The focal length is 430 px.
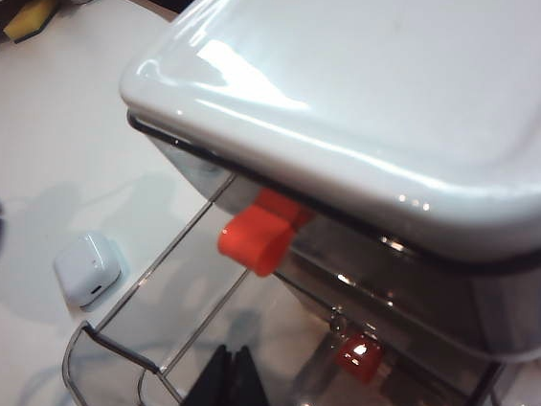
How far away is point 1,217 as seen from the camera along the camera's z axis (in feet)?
1.479

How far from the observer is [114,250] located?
345mm

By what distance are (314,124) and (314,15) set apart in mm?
41

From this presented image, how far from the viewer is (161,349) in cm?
26.9

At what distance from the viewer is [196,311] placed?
0.275 metres

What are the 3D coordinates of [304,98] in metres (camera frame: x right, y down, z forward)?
(0.007, -0.022, 0.092)

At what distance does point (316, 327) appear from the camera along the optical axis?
0.776ft

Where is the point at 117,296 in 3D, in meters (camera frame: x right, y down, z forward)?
(-0.108, 0.066, 0.312)

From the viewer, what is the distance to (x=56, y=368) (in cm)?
29.6

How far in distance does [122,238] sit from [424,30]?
0.306 metres

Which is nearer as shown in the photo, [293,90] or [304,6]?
[293,90]

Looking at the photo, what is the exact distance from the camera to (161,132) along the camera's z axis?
0.364 ft

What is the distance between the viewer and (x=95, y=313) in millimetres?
311

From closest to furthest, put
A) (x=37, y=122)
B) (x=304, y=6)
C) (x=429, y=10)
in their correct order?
(x=429, y=10), (x=304, y=6), (x=37, y=122)

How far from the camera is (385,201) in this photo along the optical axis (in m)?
0.070

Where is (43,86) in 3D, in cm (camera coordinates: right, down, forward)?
(-32.8, -16.8, 63.3)

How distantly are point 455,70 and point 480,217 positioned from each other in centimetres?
3.2

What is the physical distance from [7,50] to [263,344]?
86.4 centimetres

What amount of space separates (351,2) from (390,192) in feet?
0.203

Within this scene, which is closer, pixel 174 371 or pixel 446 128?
pixel 446 128

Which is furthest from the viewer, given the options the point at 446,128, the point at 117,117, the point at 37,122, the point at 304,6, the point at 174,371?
the point at 37,122

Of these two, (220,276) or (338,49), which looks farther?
(220,276)

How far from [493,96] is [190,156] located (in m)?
0.066
